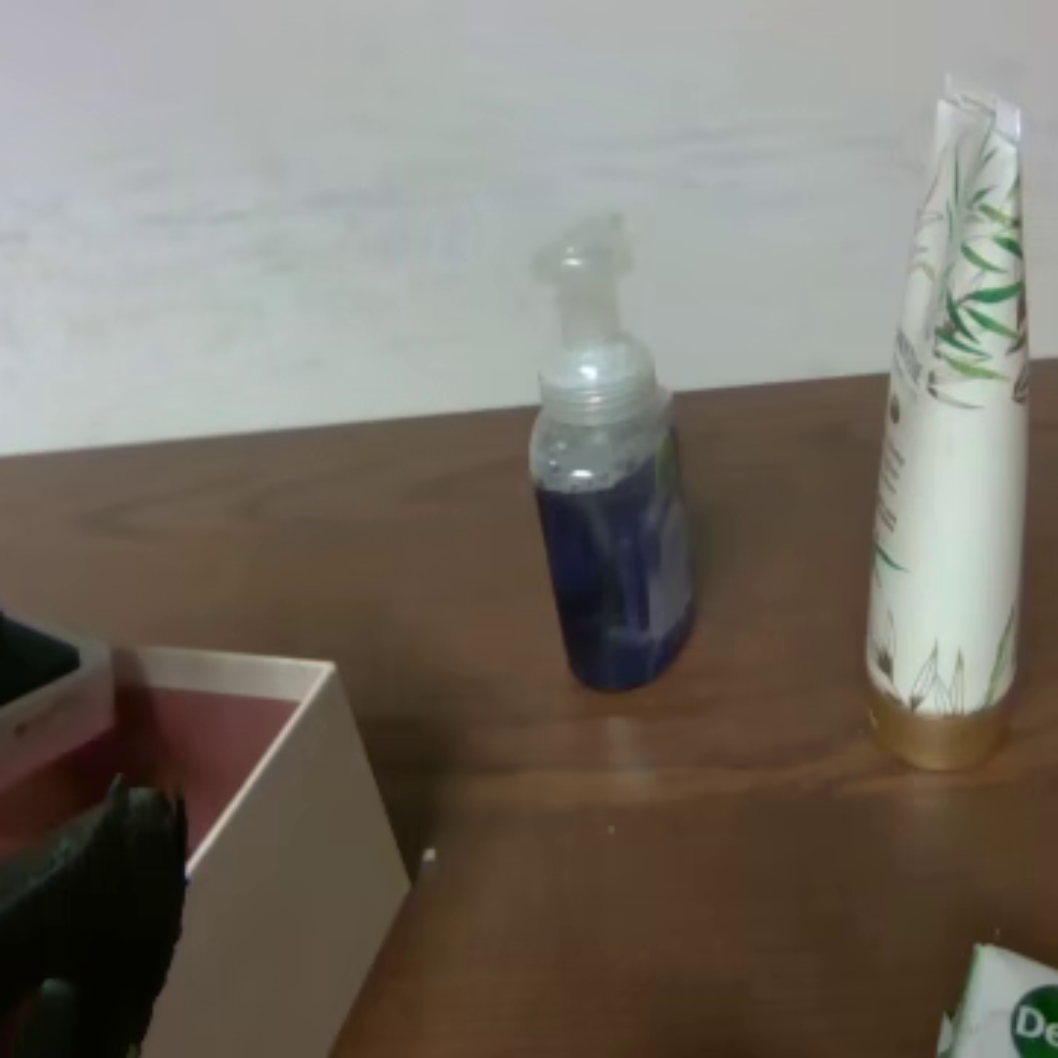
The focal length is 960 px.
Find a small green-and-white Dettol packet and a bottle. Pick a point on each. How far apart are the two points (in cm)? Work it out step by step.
Small green-and-white Dettol packet: at (1038, 1012), depth ≈ 21.6 cm
Bottle: at (606, 456), depth ≈ 32.6 cm
Offset across the image ≈ 17.0 cm
Depth offset = 32.6 - 21.6 = 11.0 cm
Total distance = sqrt(offset across the image^2 + depth offset^2) = sqrt(17.0^2 + 11.0^2) = 20.2 cm
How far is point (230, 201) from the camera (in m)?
0.535
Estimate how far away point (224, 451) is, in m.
0.601
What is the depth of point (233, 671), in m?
0.265
